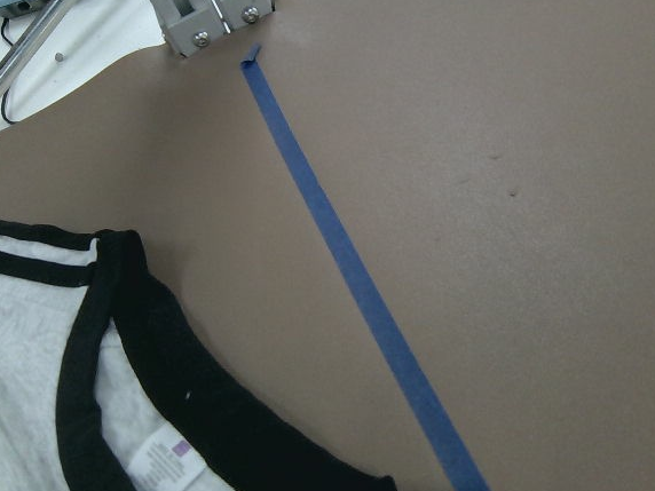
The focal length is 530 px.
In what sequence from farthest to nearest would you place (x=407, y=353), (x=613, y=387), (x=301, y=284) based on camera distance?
1. (x=301, y=284)
2. (x=407, y=353)
3. (x=613, y=387)

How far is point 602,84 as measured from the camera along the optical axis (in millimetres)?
238

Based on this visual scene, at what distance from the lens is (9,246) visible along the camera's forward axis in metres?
0.29

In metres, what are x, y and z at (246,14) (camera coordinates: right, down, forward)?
(-0.048, -0.137, 0.314)

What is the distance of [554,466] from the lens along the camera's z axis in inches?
6.59

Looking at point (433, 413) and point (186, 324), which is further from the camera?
point (186, 324)

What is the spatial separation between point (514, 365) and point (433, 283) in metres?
0.04

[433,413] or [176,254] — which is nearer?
[433,413]

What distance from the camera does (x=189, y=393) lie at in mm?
213

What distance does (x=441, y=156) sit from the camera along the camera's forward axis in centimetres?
24.2

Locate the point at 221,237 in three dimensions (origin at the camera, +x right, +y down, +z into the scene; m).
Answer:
(-0.050, -0.004, 0.254)

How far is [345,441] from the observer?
190mm

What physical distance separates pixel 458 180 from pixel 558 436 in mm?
112

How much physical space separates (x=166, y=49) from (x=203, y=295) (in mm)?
181

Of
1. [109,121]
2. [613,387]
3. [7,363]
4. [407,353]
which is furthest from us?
[109,121]

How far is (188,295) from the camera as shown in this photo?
0.24m

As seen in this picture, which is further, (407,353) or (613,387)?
(407,353)

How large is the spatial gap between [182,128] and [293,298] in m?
0.13

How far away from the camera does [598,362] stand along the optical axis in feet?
0.59

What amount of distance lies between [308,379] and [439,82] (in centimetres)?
16.0

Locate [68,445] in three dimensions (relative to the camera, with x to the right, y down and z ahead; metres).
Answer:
(-0.103, 0.080, 0.214)

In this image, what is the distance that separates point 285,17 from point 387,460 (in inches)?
10.22

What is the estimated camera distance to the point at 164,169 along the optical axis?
0.943 feet
